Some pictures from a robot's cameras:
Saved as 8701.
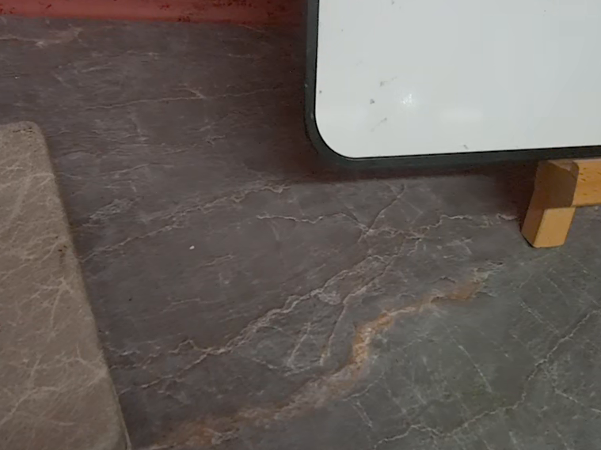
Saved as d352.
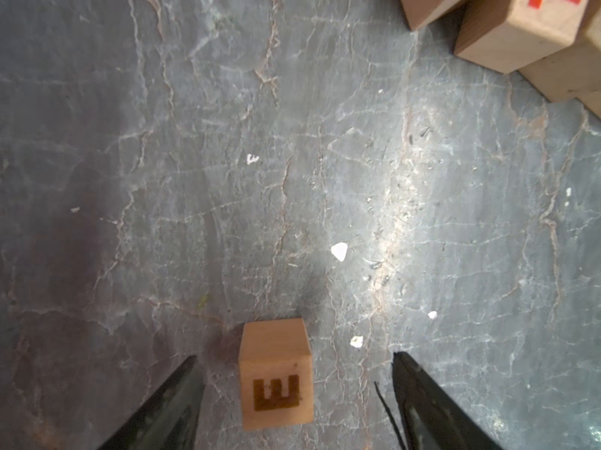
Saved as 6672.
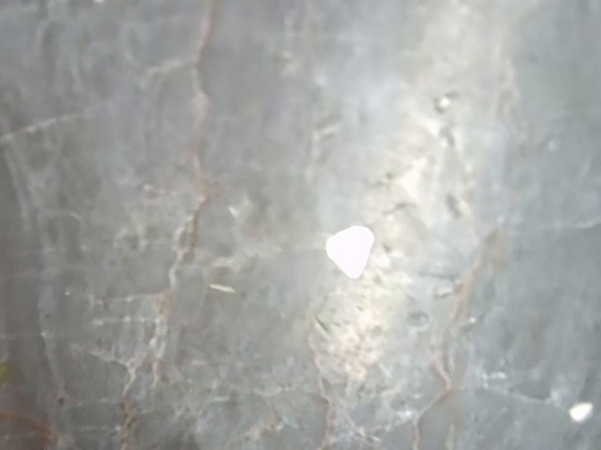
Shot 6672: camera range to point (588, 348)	12.0 cm
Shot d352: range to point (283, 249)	12.3 cm
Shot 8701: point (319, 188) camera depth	29.6 cm
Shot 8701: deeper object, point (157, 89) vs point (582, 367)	point (157, 89)
